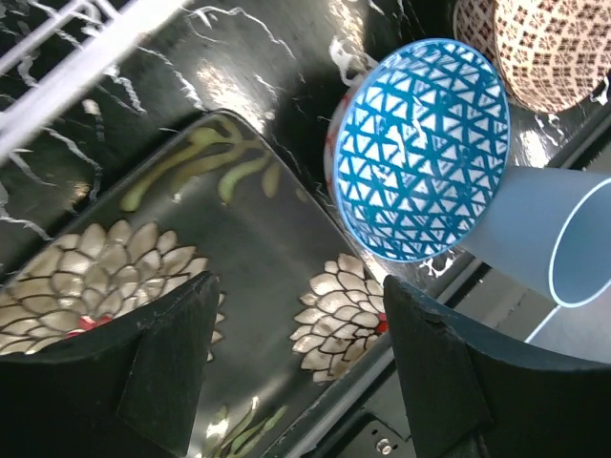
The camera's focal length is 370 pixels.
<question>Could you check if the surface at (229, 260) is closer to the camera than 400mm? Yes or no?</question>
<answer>Yes</answer>
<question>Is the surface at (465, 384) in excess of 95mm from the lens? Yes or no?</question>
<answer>No</answer>
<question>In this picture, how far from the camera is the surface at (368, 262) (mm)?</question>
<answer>258mm</answer>
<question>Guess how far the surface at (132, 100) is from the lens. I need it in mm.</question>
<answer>184mm</answer>
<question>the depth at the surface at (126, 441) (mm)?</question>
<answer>73mm</answer>
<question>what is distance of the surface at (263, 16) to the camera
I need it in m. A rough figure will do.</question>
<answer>0.20m</answer>
